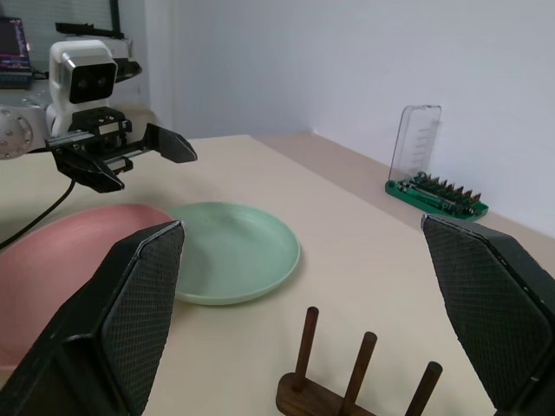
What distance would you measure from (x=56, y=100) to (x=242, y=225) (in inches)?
9.90

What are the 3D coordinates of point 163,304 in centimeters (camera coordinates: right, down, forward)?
(-2.6, 2.4, 8.3)

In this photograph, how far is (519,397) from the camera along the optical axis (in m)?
0.065

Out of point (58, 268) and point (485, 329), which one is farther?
point (58, 268)

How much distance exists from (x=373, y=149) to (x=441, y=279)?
742mm

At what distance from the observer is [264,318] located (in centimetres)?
32.7

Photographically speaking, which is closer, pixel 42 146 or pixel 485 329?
pixel 485 329

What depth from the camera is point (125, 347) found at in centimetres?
6.4

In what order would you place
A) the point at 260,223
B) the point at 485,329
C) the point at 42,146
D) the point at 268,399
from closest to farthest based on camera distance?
1. the point at 485,329
2. the point at 268,399
3. the point at 42,146
4. the point at 260,223

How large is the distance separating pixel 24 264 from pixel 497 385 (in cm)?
40.4

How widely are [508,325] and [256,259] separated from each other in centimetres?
34.8

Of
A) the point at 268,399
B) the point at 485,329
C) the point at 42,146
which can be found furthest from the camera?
the point at 42,146

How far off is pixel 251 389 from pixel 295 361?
0.044 meters

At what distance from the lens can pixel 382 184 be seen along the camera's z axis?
67.1 centimetres

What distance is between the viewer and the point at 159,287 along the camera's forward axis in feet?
0.265

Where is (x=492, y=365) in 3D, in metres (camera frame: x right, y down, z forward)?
(0.047, 0.034, 0.072)

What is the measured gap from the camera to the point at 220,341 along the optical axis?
29.8 cm

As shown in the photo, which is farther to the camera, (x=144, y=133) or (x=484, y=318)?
(x=144, y=133)

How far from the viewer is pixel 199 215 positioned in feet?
1.524

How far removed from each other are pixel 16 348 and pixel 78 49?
0.799 feet

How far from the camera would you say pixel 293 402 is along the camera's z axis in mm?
243

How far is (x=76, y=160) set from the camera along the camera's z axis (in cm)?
29.0

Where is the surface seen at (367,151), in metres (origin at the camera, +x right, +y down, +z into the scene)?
(0.224, -0.131, 0.808)
